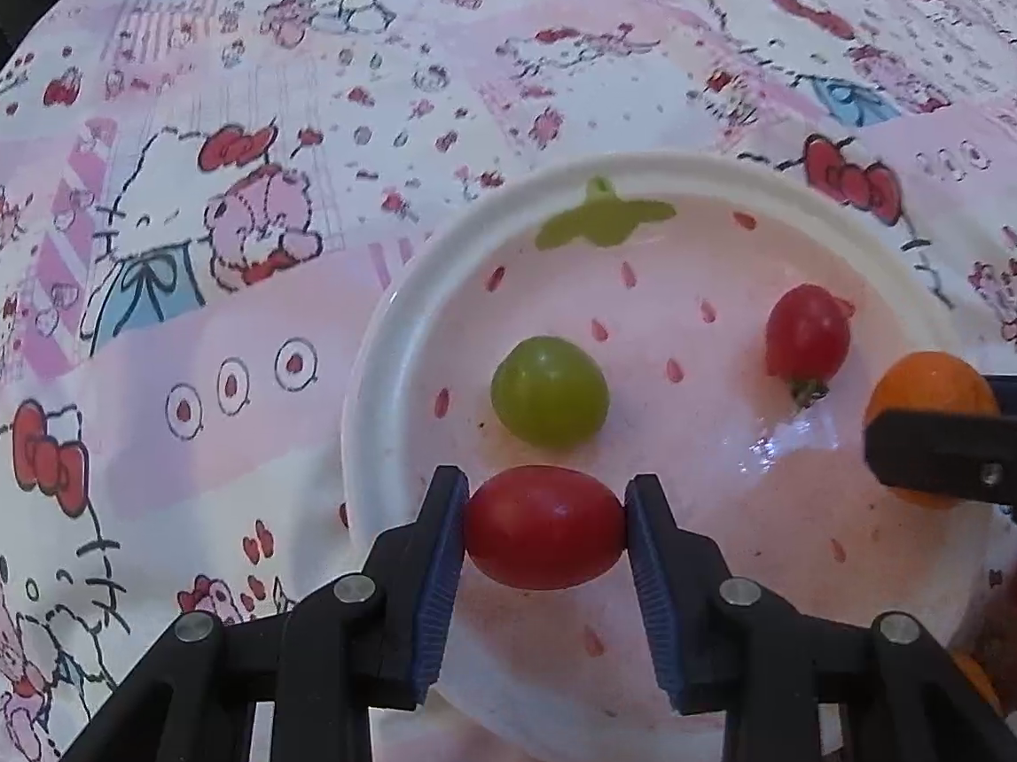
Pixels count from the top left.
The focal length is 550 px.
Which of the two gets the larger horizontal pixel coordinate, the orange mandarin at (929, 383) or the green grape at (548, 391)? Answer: the orange mandarin
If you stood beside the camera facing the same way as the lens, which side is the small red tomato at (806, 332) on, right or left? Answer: right
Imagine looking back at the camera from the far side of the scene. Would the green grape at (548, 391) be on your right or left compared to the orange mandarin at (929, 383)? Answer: right
